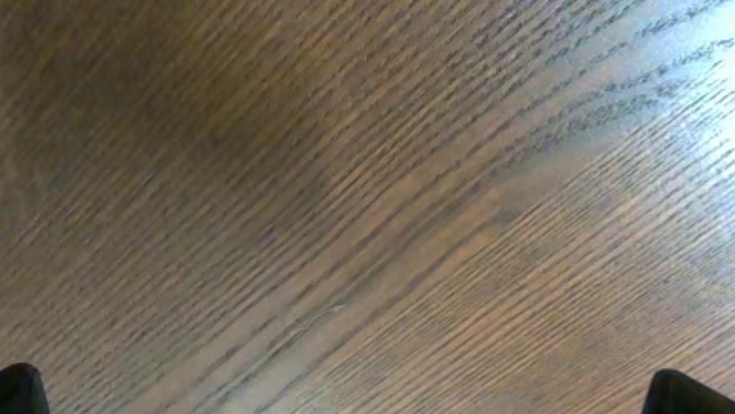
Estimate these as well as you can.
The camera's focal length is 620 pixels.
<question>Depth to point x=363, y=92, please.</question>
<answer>0.14 metres</answer>
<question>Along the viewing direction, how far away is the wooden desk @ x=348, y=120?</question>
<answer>0.14 metres</answer>
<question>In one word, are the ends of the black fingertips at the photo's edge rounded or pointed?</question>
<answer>Rounded</answer>
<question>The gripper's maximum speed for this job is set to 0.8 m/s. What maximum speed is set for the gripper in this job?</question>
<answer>The maximum speed is set to 0.8 m/s.</answer>
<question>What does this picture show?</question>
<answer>It shows a close view of a brown wood-grain surface, with two dark gripper tips at the bottom corners and a bright reflection at the upper right.</answer>
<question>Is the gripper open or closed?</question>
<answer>The gripper is open.</answer>
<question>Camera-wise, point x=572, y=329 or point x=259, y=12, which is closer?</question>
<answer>Point x=259, y=12</answer>
